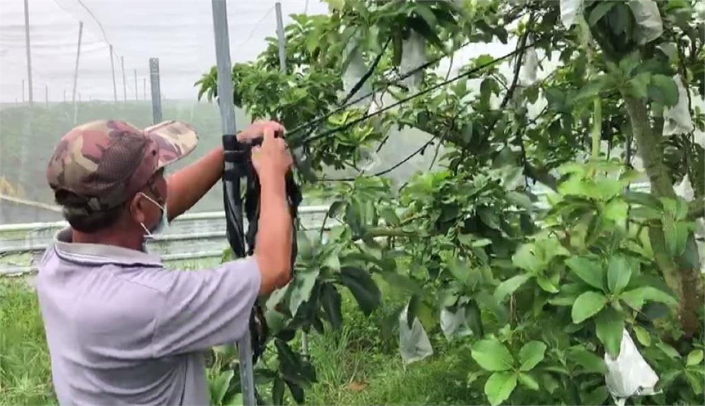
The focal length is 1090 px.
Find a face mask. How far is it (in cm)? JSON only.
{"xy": [162, 221], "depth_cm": 206.6}
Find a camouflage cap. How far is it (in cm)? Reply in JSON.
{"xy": [116, 158], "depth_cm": 192.8}
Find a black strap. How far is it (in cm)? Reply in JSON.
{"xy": [253, 214], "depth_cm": 209.4}
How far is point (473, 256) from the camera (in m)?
2.75
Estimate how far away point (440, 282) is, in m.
2.70
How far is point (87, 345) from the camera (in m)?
1.93
